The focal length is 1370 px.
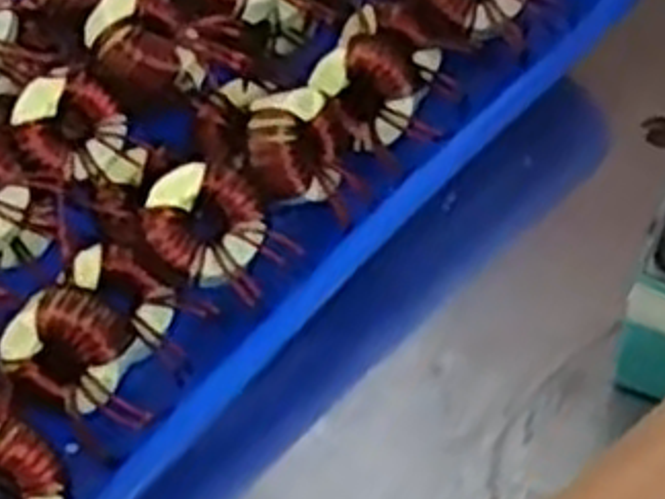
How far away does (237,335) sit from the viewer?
0.427 m

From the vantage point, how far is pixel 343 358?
481 mm

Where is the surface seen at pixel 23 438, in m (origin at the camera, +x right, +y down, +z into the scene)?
(-0.087, 0.053, 0.390)

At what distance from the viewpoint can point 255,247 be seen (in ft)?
1.450

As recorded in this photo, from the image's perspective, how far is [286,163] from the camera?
0.449 m

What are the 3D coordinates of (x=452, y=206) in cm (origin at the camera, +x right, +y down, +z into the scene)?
(4.3, -1.6, 49.0)

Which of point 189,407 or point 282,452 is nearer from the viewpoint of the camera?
point 189,407

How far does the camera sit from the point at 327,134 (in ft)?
1.532

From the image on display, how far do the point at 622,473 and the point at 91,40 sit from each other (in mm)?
259

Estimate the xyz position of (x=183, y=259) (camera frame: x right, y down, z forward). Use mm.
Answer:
(-48, 3, 438)

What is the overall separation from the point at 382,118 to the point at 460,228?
0.176ft

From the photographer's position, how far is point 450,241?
500mm

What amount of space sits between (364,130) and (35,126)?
115mm

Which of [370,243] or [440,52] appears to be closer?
[370,243]

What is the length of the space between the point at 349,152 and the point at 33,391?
0.137m

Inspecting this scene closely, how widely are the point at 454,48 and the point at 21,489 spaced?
0.752 feet

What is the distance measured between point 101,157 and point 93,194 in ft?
0.043

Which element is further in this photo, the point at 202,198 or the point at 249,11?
the point at 249,11

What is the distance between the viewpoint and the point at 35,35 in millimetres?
517

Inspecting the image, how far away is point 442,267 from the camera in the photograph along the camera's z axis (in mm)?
504

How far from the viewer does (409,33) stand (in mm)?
513
